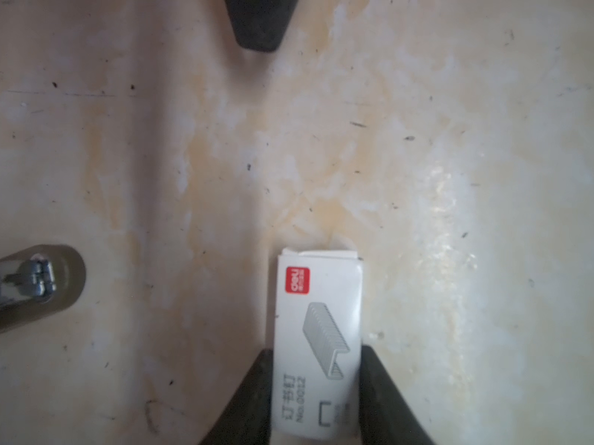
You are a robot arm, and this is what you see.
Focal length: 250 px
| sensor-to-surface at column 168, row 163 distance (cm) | 12 |
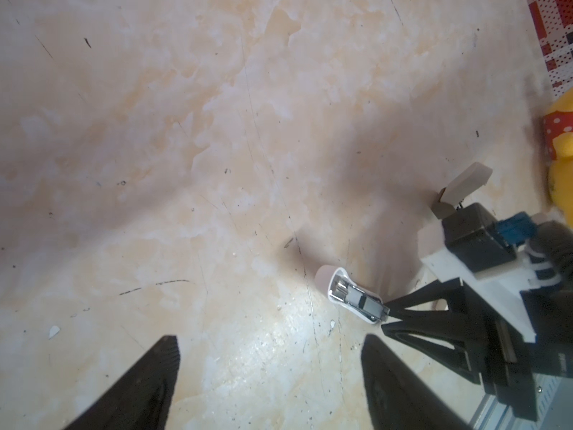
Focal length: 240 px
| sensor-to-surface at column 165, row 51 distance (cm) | 18 |
